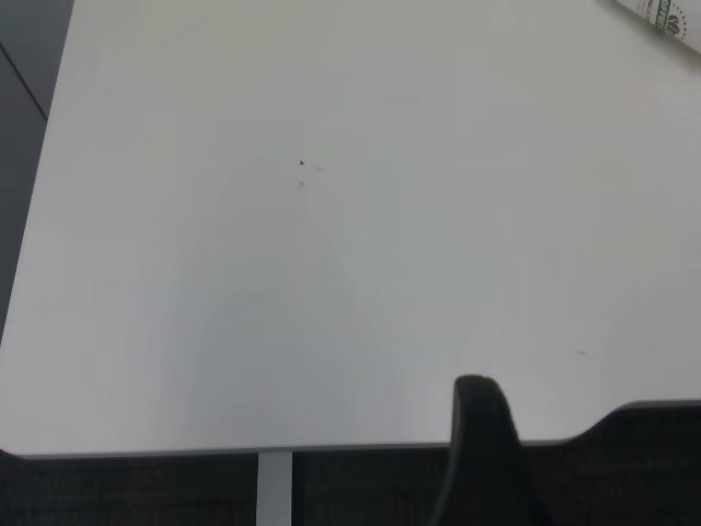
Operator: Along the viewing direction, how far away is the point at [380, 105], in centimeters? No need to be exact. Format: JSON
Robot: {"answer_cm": 59}
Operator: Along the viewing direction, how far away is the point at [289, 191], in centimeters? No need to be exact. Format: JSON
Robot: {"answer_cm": 55}
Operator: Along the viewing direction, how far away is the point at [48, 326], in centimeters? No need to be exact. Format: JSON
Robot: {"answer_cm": 50}
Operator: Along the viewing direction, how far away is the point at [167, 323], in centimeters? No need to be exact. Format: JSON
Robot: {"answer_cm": 50}
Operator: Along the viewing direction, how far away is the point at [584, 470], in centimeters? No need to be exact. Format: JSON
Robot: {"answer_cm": 122}
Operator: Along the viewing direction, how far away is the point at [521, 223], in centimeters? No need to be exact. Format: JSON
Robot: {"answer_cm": 54}
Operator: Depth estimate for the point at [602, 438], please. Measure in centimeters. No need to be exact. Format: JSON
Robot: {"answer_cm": 124}
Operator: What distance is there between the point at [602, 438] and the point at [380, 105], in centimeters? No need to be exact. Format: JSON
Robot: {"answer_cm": 90}
